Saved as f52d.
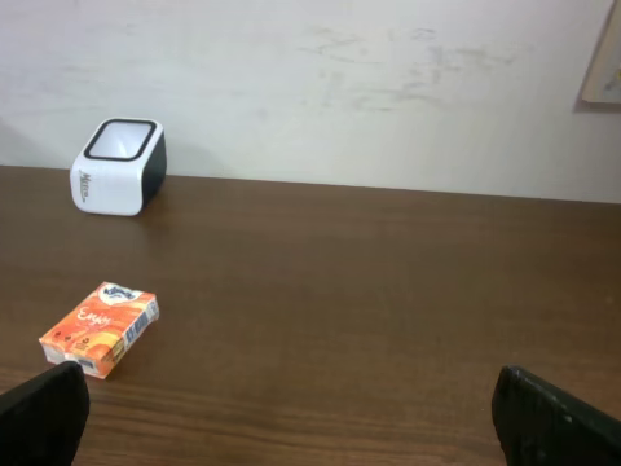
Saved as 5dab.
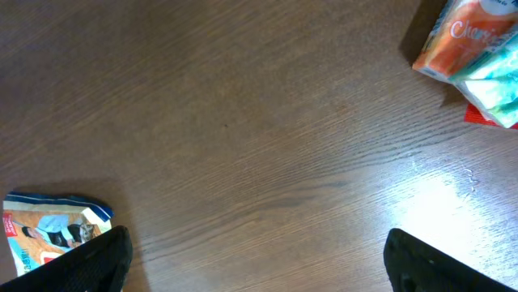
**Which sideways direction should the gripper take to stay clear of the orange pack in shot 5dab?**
Left

